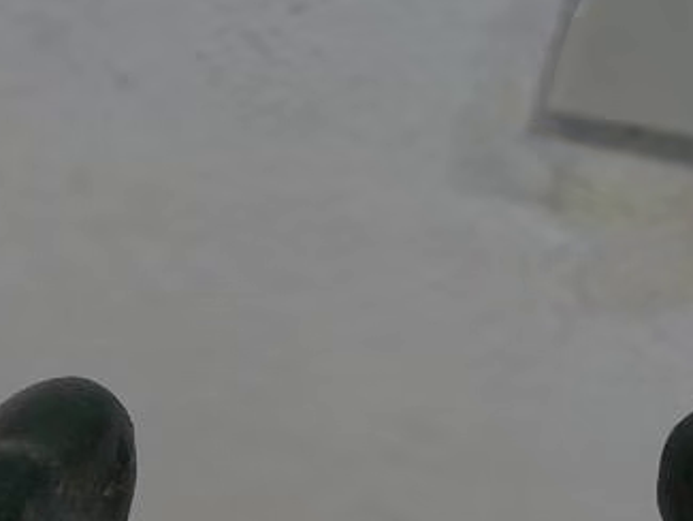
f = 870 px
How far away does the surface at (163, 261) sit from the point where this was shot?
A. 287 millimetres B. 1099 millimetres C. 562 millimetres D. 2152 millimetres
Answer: A
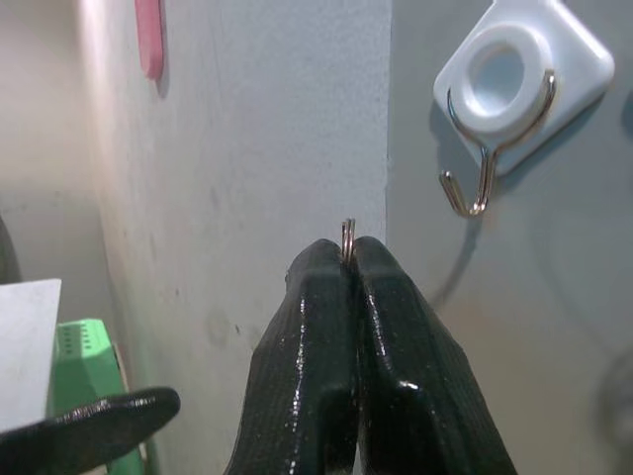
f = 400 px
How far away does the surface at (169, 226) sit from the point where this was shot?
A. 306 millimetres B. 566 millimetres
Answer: B
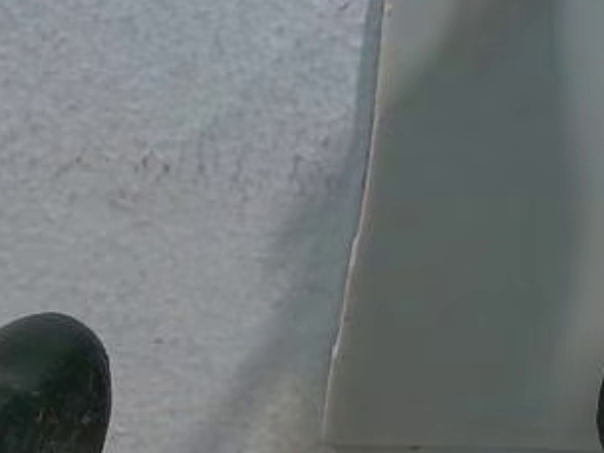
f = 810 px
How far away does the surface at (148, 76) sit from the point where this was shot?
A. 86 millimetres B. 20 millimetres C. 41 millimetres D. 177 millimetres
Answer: D
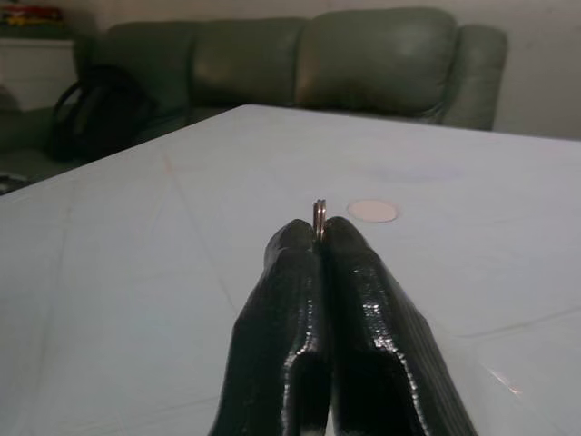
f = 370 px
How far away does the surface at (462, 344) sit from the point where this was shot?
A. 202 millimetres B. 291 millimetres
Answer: A
